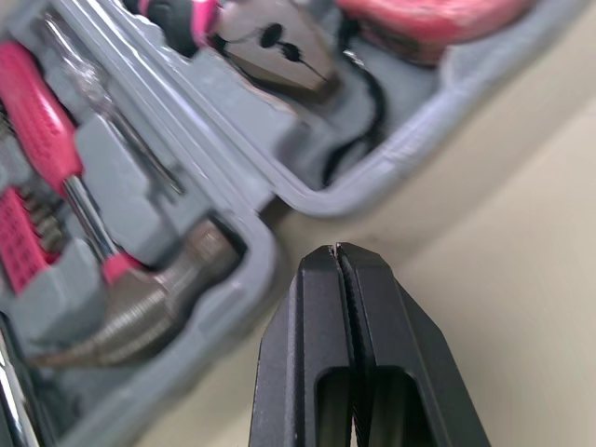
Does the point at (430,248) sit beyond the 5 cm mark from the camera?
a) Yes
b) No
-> a)
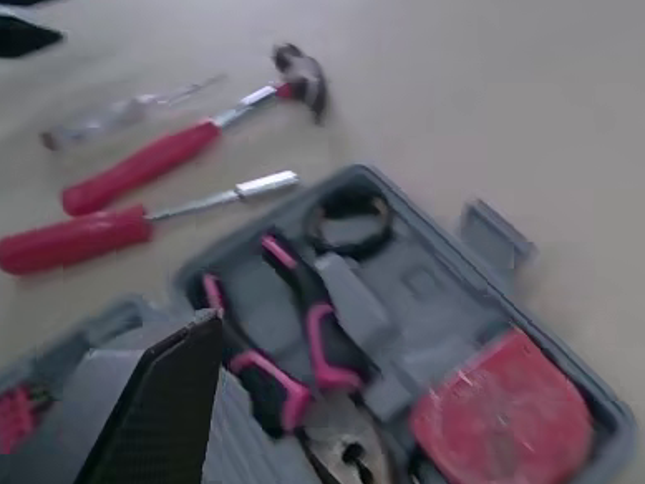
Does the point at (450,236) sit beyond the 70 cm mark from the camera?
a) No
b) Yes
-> a)
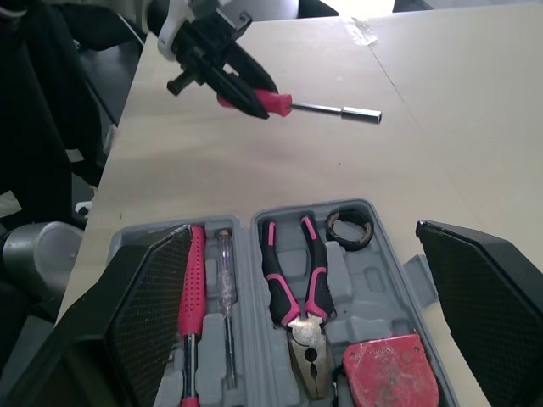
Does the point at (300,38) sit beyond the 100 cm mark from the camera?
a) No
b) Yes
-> a)
